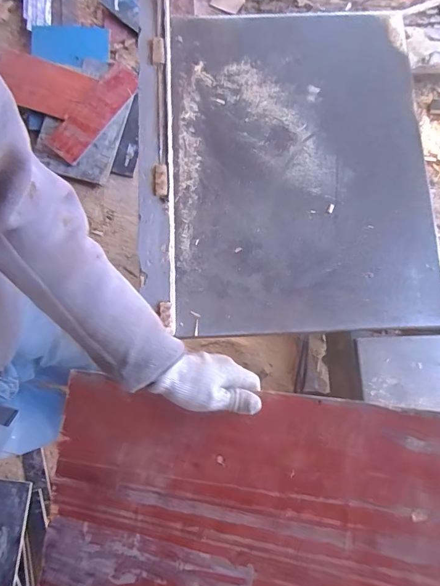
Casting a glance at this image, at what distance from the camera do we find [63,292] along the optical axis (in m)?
0.421

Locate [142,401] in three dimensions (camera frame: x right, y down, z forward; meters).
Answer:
(-0.106, 0.150, 0.533)

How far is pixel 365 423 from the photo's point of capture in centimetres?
44.0

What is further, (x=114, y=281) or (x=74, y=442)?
(x=74, y=442)

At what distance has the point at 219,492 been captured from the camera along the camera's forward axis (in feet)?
1.546

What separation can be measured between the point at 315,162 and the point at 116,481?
69.7 centimetres

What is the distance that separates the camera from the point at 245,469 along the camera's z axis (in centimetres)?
46.9

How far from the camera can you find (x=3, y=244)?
0.399 m

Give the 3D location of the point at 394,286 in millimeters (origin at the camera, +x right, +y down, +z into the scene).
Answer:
(329, -8, 761)

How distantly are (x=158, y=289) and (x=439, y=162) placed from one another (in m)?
0.704

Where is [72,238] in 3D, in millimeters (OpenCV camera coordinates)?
(-153, -54, 425)

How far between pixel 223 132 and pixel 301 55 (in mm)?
264

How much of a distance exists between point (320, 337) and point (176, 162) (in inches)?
32.61

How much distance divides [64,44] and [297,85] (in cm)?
137.0

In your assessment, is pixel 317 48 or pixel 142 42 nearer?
pixel 142 42

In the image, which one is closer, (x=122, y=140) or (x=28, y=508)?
(x=28, y=508)

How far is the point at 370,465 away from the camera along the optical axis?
426 mm

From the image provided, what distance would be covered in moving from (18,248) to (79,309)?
0.268 feet

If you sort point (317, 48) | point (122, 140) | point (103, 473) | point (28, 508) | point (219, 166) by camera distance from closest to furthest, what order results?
point (103, 473) < point (219, 166) < point (317, 48) < point (28, 508) < point (122, 140)

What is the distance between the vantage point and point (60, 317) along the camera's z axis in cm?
43.5

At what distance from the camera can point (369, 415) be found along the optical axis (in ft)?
1.446

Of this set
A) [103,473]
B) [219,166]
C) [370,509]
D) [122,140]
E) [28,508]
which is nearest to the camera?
[370,509]

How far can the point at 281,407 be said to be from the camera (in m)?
0.476
